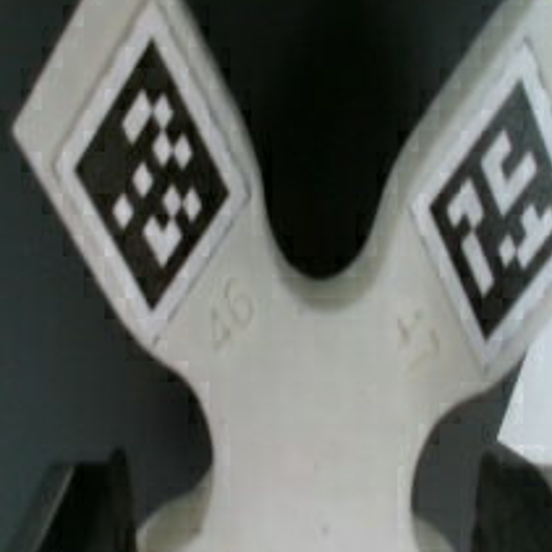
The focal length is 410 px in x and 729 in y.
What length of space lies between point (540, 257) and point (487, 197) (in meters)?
0.013

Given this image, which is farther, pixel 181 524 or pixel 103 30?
pixel 181 524

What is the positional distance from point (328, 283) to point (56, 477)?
0.181 feet

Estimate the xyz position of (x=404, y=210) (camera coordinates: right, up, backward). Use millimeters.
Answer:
(24, 7, -77)

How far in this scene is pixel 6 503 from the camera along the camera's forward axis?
13.0 centimetres

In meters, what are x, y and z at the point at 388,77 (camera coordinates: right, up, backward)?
(0.030, 0.030, -0.110)

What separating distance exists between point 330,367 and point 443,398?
23mm

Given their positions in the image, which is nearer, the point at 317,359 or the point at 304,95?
the point at 317,359

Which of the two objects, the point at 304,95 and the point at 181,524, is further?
the point at 304,95

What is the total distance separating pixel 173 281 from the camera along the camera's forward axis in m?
0.075

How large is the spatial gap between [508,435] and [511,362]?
0.057 meters

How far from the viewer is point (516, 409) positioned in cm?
12.8

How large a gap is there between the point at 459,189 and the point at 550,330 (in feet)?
0.228

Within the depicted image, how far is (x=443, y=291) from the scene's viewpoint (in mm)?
79

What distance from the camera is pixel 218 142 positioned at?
71mm

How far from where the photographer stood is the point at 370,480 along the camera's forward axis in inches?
3.31

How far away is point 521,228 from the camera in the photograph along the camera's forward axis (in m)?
0.079

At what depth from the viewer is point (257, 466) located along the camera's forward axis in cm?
8.2

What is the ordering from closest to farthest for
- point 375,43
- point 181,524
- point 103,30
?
1. point 103,30
2. point 181,524
3. point 375,43

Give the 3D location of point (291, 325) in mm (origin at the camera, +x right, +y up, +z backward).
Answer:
(3, -5, -78)

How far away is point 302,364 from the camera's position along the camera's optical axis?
79mm

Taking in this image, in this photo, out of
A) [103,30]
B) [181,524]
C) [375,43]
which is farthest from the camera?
[375,43]

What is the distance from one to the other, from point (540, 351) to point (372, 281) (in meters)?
0.078
